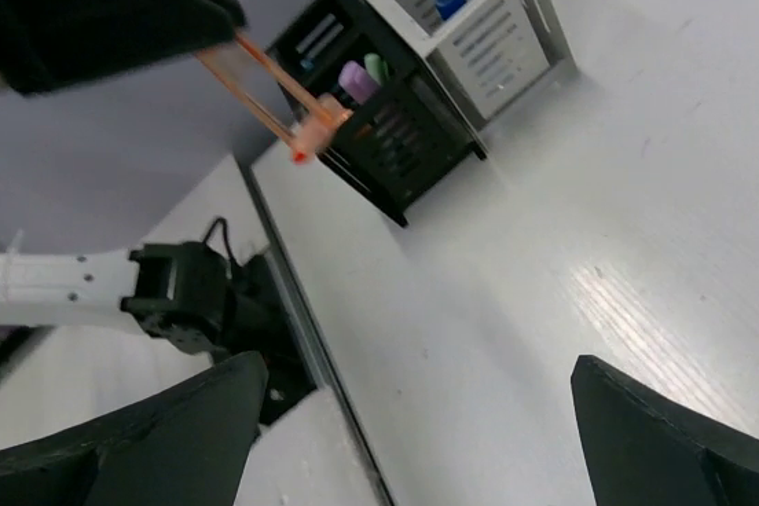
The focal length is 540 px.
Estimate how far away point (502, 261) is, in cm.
46.4
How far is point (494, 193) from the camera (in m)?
0.495
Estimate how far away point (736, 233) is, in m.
0.377
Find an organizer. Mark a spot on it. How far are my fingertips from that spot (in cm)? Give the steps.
Where the fingertips would meet: pixel (415, 366), depth ≈ 14.9 cm
Organizer: pixel (402, 139), depth ≈ 47.0 cm
Ahead = object depth − fingertip depth = 47.0 − 14.9 = 32.1 cm
Right of the fingertips ≈ -2.4 cm
Down from the fingertips ≈ -15.6 cm
Distance = √(ahead² + right² + down²) = √(32.1² + (-2.4)² + (-15.6)²) = 35.8 cm
